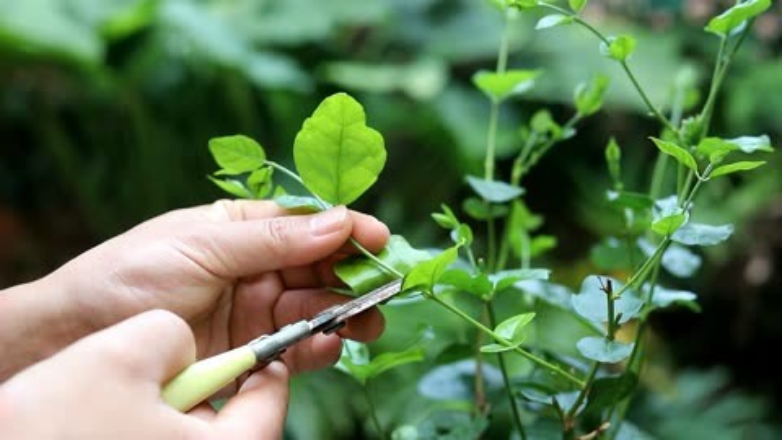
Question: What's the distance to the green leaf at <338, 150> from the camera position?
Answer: approx. 22.0 inches

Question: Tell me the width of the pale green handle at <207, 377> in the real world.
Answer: approx. 0.5 inches

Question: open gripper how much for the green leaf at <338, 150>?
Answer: approx. 1.5 inches

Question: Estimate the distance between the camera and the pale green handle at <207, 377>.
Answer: approx. 21.3 inches

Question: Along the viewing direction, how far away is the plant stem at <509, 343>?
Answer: approx. 21.5 inches

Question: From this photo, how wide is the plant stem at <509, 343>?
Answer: approx. 0.1 inches

